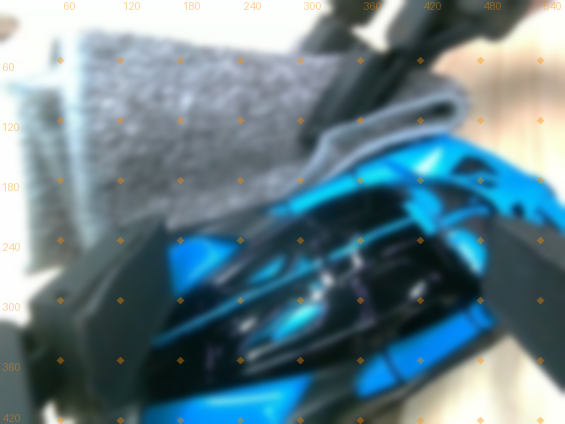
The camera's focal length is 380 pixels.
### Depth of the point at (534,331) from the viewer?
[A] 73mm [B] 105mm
[A]

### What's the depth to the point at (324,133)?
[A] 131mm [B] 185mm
[A]

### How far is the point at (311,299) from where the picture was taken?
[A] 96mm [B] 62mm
[A]

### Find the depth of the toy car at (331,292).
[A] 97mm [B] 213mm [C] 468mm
[A]

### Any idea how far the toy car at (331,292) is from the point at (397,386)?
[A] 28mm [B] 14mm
[A]

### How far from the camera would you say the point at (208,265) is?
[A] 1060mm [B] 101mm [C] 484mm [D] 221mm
[B]

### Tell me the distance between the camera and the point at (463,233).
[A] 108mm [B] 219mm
[A]

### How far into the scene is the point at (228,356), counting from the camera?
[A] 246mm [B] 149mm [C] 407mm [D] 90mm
[D]

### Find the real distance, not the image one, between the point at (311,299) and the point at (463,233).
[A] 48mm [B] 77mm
[A]

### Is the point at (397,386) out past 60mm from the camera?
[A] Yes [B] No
[A]

